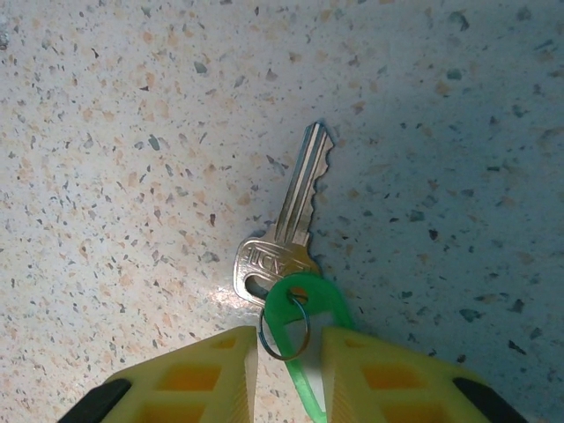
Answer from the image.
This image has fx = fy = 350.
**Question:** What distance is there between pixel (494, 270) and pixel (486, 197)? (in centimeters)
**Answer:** 1.7

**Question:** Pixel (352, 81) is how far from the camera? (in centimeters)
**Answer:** 8.1

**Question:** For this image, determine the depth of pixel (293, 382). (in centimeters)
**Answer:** 10.2

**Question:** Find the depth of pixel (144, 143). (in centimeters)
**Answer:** 10.5

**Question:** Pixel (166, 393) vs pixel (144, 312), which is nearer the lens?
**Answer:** pixel (166, 393)

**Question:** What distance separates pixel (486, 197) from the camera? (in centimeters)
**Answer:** 7.5

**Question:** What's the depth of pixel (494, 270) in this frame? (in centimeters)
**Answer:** 7.7

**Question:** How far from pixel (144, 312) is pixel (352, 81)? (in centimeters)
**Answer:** 9.8

